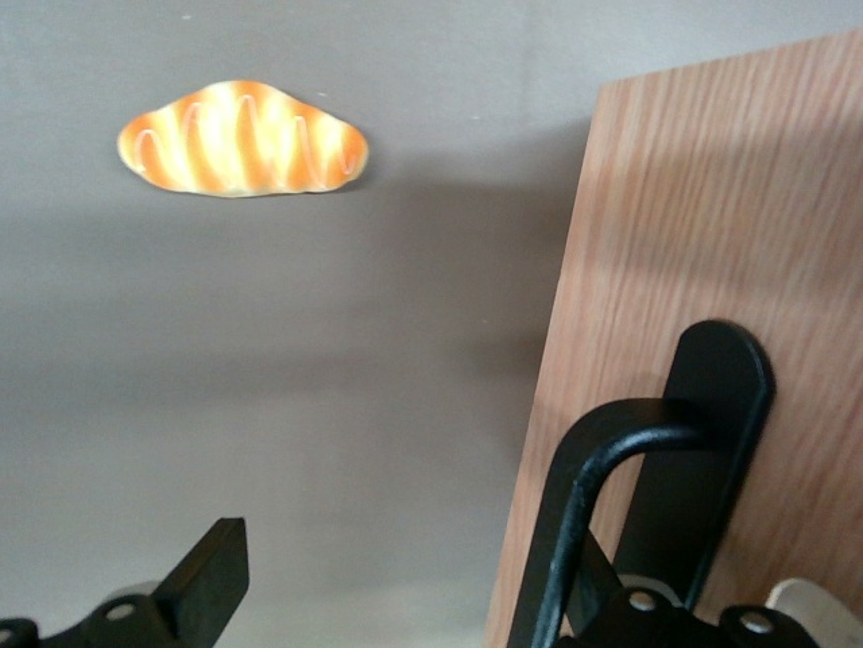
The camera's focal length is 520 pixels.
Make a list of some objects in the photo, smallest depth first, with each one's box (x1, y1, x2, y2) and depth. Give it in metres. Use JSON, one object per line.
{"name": "wooden board", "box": [485, 31, 863, 647], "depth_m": 0.142}
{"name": "orange toy bread", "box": [117, 81, 368, 197], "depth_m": 0.284}

